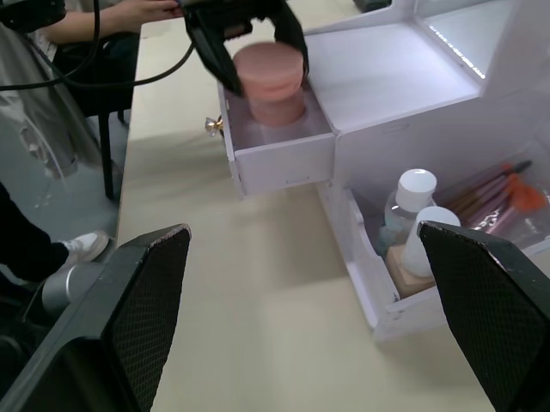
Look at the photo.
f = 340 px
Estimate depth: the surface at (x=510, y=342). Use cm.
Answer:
6.6 centimeters
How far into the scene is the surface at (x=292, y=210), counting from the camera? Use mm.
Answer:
355 millimeters
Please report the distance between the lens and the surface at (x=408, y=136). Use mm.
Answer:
257 millimeters
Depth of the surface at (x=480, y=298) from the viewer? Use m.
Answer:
0.075 meters
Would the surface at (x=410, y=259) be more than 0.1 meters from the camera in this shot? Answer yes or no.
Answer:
yes
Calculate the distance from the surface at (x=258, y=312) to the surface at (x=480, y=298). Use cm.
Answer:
23.7 centimeters
